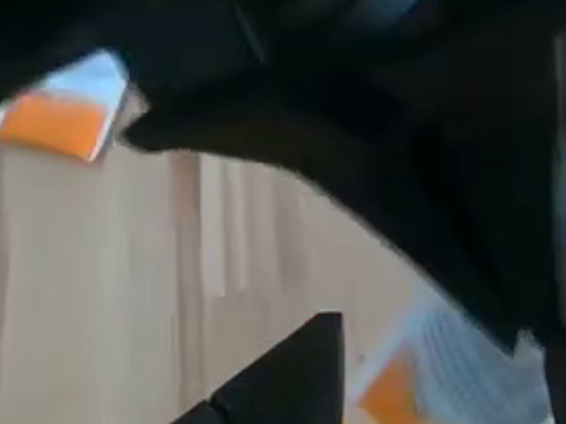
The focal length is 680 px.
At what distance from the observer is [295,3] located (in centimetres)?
8.9

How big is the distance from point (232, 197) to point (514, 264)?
0.155 m

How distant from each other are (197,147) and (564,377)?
62mm

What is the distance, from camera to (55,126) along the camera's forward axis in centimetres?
30.0

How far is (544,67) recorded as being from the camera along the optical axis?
7.6 cm

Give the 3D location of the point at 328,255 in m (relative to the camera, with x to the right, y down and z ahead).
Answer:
(0.015, 0.014, 0.216)

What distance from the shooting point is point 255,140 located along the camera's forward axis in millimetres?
93

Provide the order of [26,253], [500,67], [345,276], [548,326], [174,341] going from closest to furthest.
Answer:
1. [500,67]
2. [548,326]
3. [345,276]
4. [174,341]
5. [26,253]

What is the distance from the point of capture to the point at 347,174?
0.316 ft

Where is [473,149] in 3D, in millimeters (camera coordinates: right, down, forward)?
(26, -8, 88)

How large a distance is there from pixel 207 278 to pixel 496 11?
0.181 m

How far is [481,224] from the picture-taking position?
9.6 cm

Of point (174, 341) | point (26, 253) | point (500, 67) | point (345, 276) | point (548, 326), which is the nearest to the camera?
point (500, 67)

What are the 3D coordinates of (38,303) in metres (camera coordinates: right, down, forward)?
(-0.093, 0.036, 0.279)

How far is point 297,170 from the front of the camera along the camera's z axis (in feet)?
0.326

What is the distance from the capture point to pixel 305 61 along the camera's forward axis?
86mm

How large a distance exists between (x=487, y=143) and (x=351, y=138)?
0.71 inches

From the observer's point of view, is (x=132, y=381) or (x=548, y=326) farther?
(x=132, y=381)

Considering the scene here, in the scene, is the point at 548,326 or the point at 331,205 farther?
the point at 331,205

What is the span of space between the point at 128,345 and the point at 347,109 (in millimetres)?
182

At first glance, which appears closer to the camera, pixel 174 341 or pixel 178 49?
pixel 178 49

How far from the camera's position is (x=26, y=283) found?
0.286 metres

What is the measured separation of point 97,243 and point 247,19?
0.203 meters
